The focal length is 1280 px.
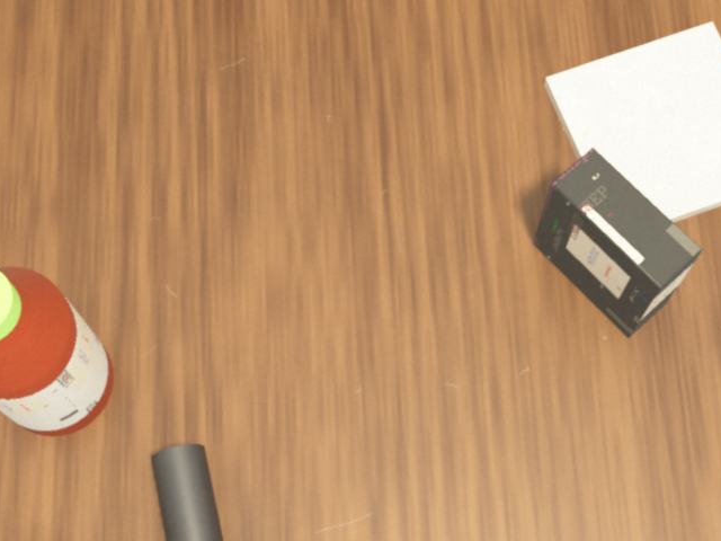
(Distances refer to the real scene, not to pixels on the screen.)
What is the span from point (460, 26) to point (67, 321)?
28.6cm

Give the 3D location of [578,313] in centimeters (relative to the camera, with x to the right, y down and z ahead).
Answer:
(11.2, 2.2, 65.7)

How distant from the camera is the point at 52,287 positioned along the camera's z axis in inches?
22.24

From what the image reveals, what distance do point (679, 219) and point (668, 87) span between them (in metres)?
0.073

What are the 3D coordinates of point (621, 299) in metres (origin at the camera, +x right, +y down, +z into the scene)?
(0.126, 0.014, 0.622)

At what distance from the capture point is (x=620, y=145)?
0.677m

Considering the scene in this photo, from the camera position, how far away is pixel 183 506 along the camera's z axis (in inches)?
23.75

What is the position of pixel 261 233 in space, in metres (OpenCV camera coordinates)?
(-0.052, -0.019, 0.675)

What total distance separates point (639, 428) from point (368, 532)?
0.472ft

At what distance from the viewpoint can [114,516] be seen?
629 millimetres

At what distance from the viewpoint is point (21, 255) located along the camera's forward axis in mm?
674

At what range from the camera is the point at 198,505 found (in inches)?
23.82

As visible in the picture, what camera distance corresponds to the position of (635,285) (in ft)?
1.952

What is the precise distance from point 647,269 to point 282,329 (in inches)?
7.49

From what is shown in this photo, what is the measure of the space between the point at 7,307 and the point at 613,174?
277 mm

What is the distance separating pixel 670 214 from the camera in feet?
2.179

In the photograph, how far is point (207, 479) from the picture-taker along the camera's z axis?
615mm
